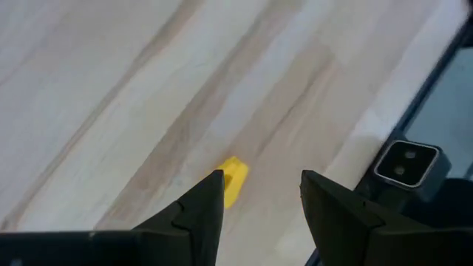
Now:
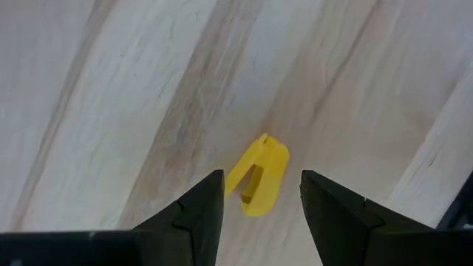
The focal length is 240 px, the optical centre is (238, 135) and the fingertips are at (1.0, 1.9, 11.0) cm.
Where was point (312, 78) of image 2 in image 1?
[262, 127]
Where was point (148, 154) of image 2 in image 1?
[147, 158]
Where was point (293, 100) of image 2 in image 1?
[249, 138]
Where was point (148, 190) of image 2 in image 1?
[141, 184]
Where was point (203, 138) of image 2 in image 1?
[187, 153]
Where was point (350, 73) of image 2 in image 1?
[285, 127]
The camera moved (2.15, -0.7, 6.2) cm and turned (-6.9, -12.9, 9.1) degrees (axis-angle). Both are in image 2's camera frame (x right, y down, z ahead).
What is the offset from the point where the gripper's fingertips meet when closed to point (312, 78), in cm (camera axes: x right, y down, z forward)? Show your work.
Match in image 1: (262, 127)
Lens distortion: small
With the camera's turn undone = (262, 127) rotated by (6.9, 12.9, -9.1) degrees = (315, 88)
Shift in y = 88 - 78 = 10 px
Pixels from centre = 88 - 135 = -47 px
Depth = (focal length · move down - pixels from centre · move ahead) / shift = (240 · (-0.7) - (-47) · 6.2) / 10 = (-168 - (-291.4)) / 10 = 123.4 / 10 = 12.3 cm
Right of the camera = (x - centre x) · depth / focal length = (312 - 238) · 12.3 / 240 = 3.8 cm
Down from the camera = (y - centre y) · depth / focal length = (78 - 135) · 12.3 / 240 = -2.9 cm
From the fingertips = (right, down, depth) - fingertips = (3.8, -2.9, 12.3) - (1.0, 1.9, 11.0) = (2.8, -4.8, 1.3) cm
Would closing now pinch that exact spot? no
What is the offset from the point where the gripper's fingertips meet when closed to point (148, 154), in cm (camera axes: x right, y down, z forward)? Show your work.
Match in image 1: (147, 158)
Lens distortion: small
With the camera's turn undone = (147, 158) rotated by (6.9, 12.9, -9.1) degrees = (207, 138)
Shift in x = 207 - 148 = 59 px
Pixels from centre = 207 - 238 = -31 px
Depth = (focal length · move right - pixels from centre · move ahead) / shift = (240 · 2.15 - (-31) · 6.2) / 59 = (516 - (-192.2)) / 59 = 708.2 / 59 = 12.0 cm
Right of the camera = (x - centre x) · depth / focal length = (148 - 238) · 12.0 / 240 = -4.5 cm
Down from the camera = (y - centre y) · depth / focal length = (154 - 135) · 12.0 / 240 = 0.9 cm
From the fingertips = (right, down, depth) - fingertips = (-4.5, 0.9, 12.0) - (1.0, 1.9, 11.0) = (-5.5, -1.0, 1.0) cm
Would closing now pinch that exact spot? no
